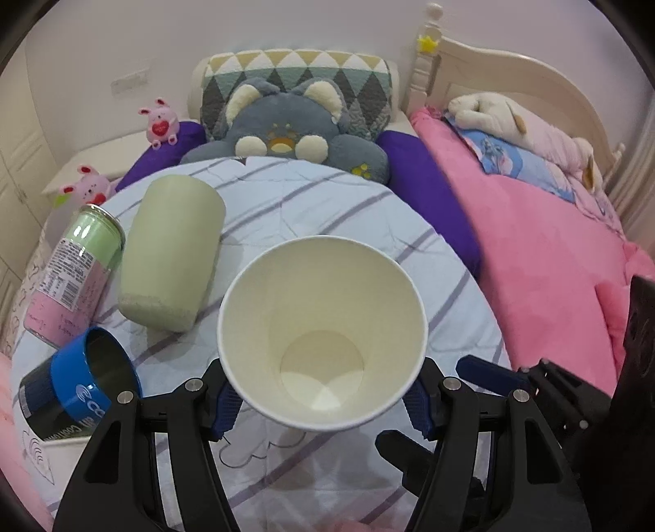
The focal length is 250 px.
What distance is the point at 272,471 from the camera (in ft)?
0.38

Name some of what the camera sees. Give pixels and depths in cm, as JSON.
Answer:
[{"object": "pale green cup", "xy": [172, 254], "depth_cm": 14.0}, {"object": "grey plush", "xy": [283, 135], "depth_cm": 63.4}, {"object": "white paper cup", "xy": [324, 327], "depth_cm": 12.7}]

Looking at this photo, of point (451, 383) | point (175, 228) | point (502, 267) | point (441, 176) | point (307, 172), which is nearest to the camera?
point (451, 383)

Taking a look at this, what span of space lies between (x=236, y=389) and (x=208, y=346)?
4.52 inches

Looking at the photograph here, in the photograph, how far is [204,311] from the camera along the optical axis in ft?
0.57

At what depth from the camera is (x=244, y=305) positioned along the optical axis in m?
0.09

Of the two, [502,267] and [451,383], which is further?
[502,267]

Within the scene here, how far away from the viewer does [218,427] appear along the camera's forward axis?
61 mm

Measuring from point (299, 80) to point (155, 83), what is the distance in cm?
69.0

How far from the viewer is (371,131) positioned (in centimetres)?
73.0

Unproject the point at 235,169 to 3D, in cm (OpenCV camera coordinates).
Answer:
(-10.6, -12.2, 27.8)

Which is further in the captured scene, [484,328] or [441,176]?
[441,176]

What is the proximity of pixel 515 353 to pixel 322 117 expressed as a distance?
0.74 meters

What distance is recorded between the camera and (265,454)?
0.12 m

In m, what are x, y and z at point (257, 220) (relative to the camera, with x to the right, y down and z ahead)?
(-0.061, -0.047, 0.231)

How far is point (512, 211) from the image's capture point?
20.23 inches

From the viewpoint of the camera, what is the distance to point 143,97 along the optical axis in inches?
28.72

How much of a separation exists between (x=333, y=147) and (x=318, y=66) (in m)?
0.32
